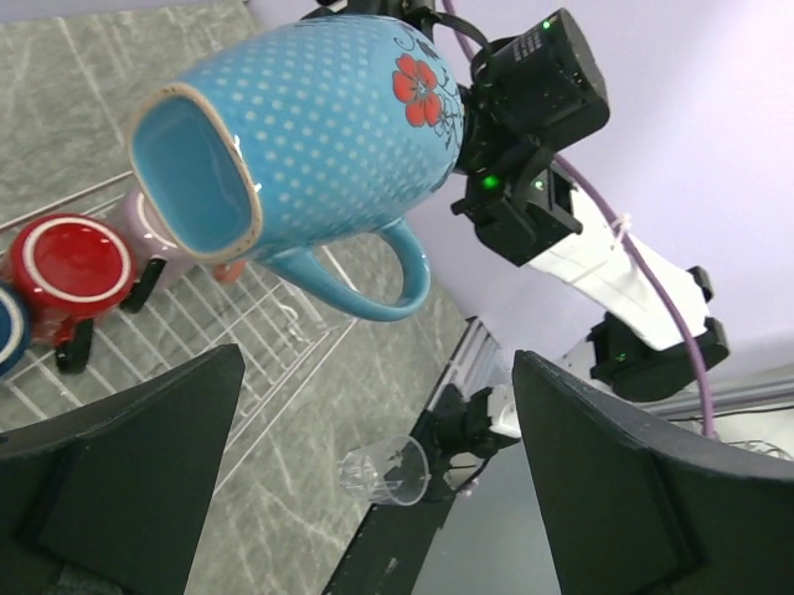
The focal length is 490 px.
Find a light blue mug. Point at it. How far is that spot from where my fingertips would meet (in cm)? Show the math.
Where the fingertips would meet: at (376, 358), depth ~ 14.9 cm
Light blue mug: at (299, 141), depth ~ 13.7 cm
Forward = object depth - fingertip depth = 13.7 - 14.9 = -1.2 cm
Right of the fingertips ~ -2.1 cm
Down from the fingertips ~ -6.3 cm
Distance = sqrt(forward**2 + right**2 + down**2) = sqrt((-1.2)**2 + (-2.1)**2 + (-6.3)**2) = 6.7 cm
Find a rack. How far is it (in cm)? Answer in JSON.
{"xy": [282, 329], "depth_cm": 64.2}
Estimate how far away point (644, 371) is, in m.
0.463
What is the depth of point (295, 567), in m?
0.548
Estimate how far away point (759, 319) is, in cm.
78.6
